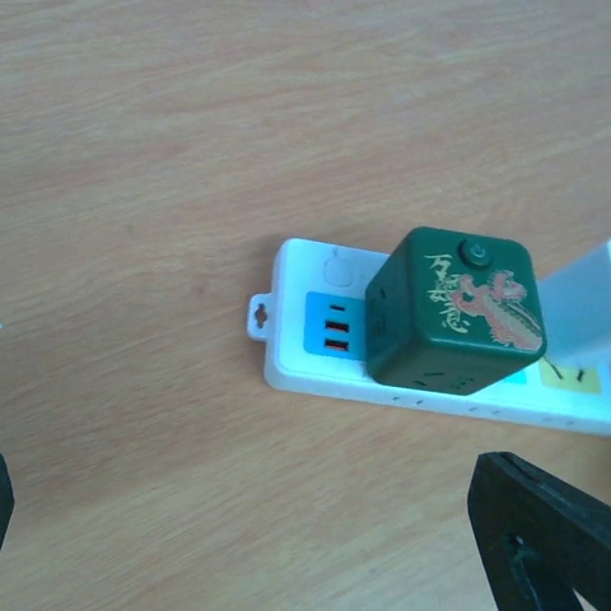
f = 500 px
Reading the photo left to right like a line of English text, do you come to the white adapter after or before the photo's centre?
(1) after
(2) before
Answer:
(1)
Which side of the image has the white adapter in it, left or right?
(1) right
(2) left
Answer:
(1)
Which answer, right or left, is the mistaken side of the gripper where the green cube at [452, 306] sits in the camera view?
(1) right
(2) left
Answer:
(2)
